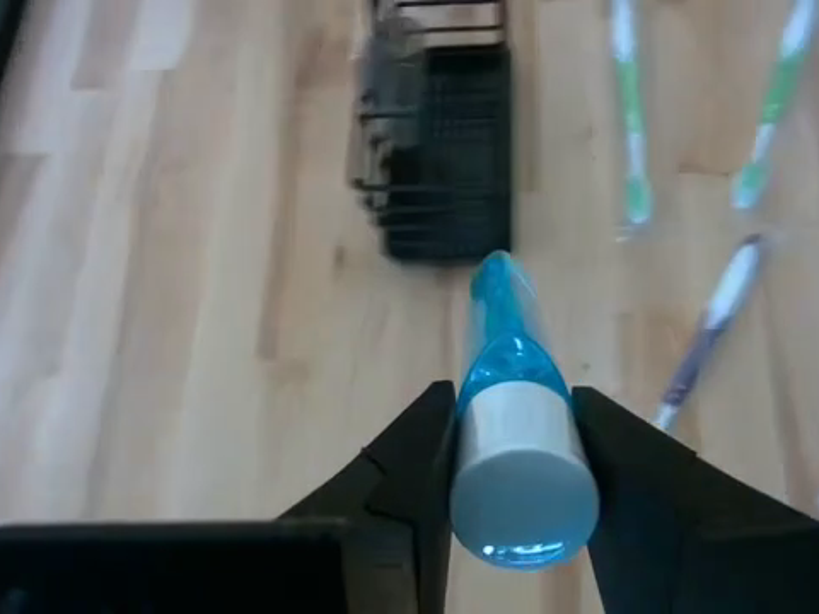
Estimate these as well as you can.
If I'm looking through this camera, how far away is the white cap located at (526, 495)? Measure in cm.
8.0 cm.
Is the breadth of the white cap located at (526, 495) smaller than 5 cm? Answer yes or no.
Yes.
Compute the real length of the white cap located at (526, 495). Measure in cm.
2.9 cm.
